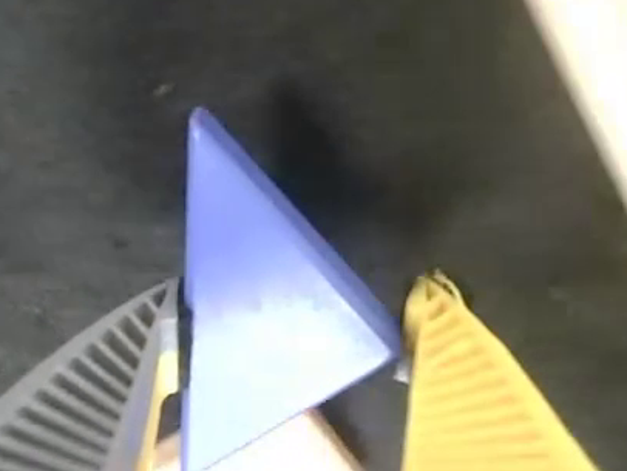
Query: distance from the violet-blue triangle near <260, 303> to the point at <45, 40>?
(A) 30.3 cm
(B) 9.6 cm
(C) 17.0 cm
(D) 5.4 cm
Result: D
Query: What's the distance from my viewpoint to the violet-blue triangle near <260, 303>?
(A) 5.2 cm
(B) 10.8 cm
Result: B
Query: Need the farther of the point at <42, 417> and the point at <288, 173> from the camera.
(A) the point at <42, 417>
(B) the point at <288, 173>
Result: B
